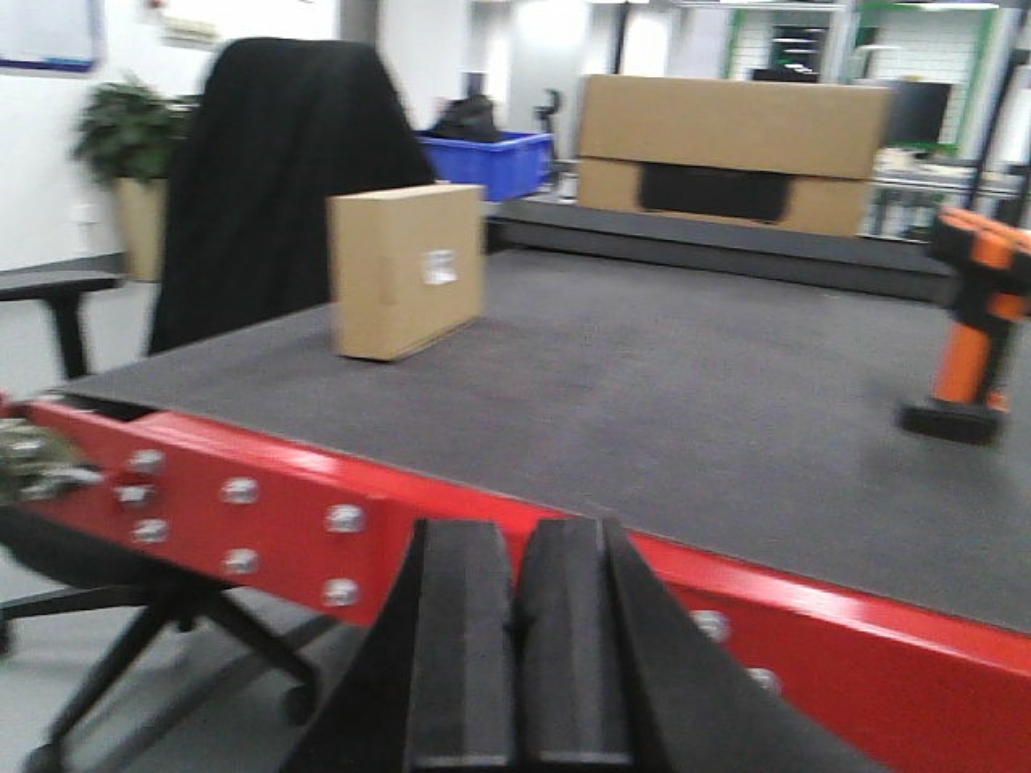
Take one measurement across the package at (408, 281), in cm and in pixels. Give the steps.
Actual size ≈ 15.4 cm
Edge pixels: (408, 189), (408, 355)
Apparent size = 355 − 189 = 166 px
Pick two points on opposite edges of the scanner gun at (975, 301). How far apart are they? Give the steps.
Actual size ≈ 17.1 cm
Edge pixels: (950, 440), (990, 220)
Apparent size = √((990 − 950)² + (440 − 220)²) = 224 px
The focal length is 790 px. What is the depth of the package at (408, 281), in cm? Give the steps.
Distance = focal length × actual size ÷ apparent size = 790 × 15.4 ÷ 166 = 73.3 cm
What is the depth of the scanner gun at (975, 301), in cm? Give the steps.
Distance = focal length × actual size ÷ apparent size = 790 × 17.1 ÷ 224 = 60.3 cm
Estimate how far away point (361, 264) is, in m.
0.67
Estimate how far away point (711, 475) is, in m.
0.53
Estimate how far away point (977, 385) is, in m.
0.62
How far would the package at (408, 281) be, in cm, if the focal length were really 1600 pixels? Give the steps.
Distance = focal length × actual size ÷ apparent size = 1600 × 15.4 ÷ 166 = 148.4 cm
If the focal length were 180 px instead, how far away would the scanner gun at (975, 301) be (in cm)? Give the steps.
Distance = focal length × actual size ÷ apparent size = 180 × 17.1 ÷ 224 = 13.7 cm
